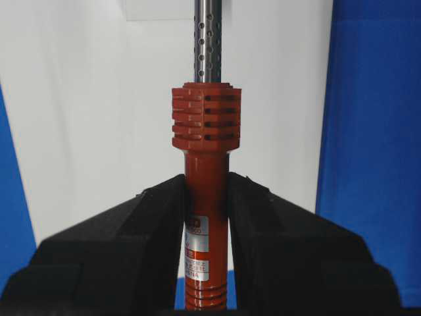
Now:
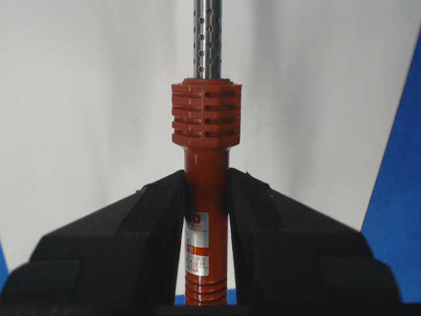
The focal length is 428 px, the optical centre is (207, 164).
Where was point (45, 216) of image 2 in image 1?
[66, 198]
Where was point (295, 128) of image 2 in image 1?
[252, 116]
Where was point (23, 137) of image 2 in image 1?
[49, 134]
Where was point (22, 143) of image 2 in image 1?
[48, 139]
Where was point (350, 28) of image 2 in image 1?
[282, 39]
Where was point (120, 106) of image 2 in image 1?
[118, 107]
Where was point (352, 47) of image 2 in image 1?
[286, 53]
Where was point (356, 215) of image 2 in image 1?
[311, 187]
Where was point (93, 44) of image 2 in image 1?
[97, 62]
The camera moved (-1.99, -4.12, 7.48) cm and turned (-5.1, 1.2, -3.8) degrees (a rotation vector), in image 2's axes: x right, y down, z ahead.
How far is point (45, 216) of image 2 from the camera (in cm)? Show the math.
In image 1: (66, 198)
Lens distortion: small
Corrected for the turn = (66, 198) rotated by (5.1, -1.2, 3.8) degrees = (56, 150)
Parallax in y = 150 - 216 = -66 px
Pixels from centre = 150 - 164 = -14 px
Depth = (focal length * move down - pixels from centre * move ahead) / parallax = (428 * (-4.12) - (-14) * 7.48) / (-66) = (-1763.36 - (-104.72)) / (-66) = -1658.64 / (-66) = 25.1 cm
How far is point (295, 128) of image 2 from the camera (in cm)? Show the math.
In image 1: (252, 116)
Lens distortion: small
Corrected for the turn = (252, 116) rotated by (5.1, -1.2, 3.8) degrees = (248, 80)
Parallax in y = 80 - 128 = -48 px
Pixels from centre = 80 - 164 = -84 px
Depth = (focal length * move down - pixels from centre * move ahead) / parallax = (428 * (-4.12) - (-84) * 7.48) / (-48) = (-1763.36 - (-628.32)) / (-48) = -1135.04 / (-48) = 23.6 cm
